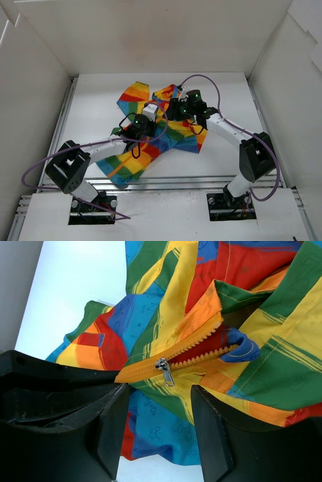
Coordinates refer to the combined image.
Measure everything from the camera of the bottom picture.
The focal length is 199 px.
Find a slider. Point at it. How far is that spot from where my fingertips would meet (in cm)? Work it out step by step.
Where the fingertips would meet: at (159, 388), depth ≈ 14.9 cm
Slider: at (164, 368), depth ≈ 15.5 cm
Ahead = object depth - fingertip depth = 15.5 - 14.9 = 0.6 cm
Right of the fingertips ≈ 0.4 cm
Down from the fingertips ≈ -1.5 cm
Straight-line distance = sqrt(ahead^2 + right^2 + down^2) = sqrt(0.6^2 + 0.4^2 + (-1.5)^2) = 1.7 cm
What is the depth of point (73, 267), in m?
0.452
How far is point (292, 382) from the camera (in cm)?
15.5
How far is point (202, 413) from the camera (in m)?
0.109
